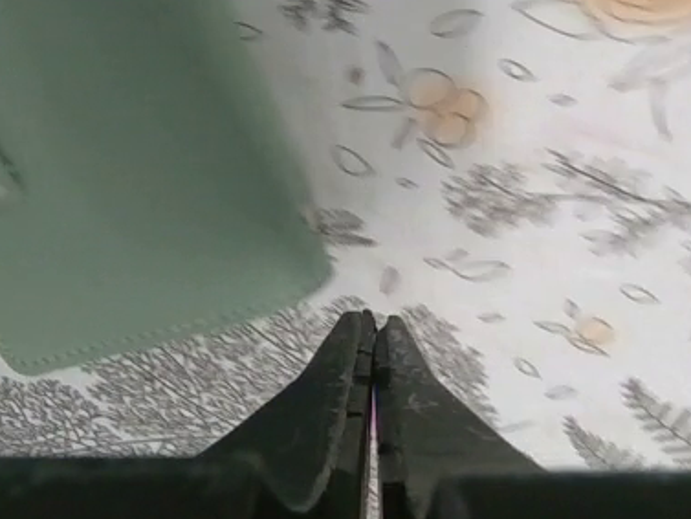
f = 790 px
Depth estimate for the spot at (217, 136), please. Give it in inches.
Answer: Its depth is about 5.9 in.
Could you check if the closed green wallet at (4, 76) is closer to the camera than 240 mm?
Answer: yes
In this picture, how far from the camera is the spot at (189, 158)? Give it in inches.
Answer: Roughly 6.0 in.
